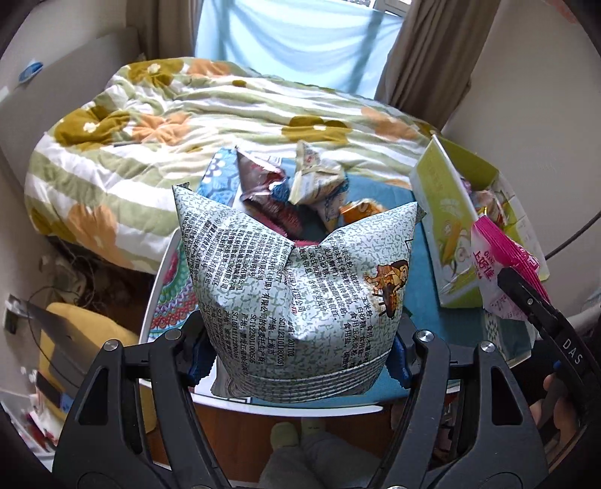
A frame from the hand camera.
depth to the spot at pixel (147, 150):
65 cm
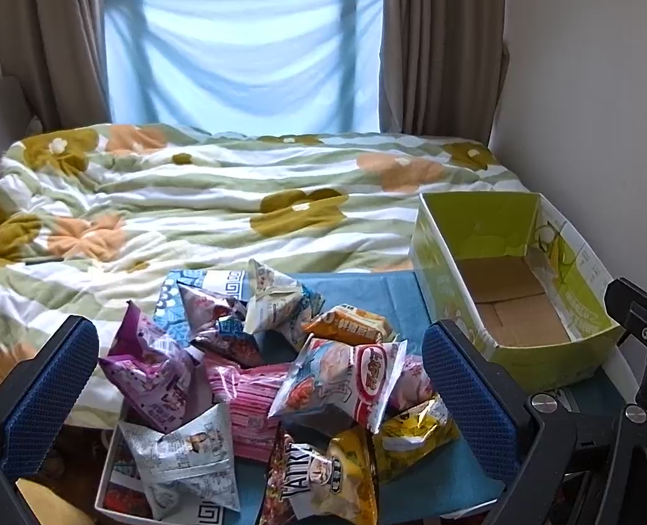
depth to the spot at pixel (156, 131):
136 cm
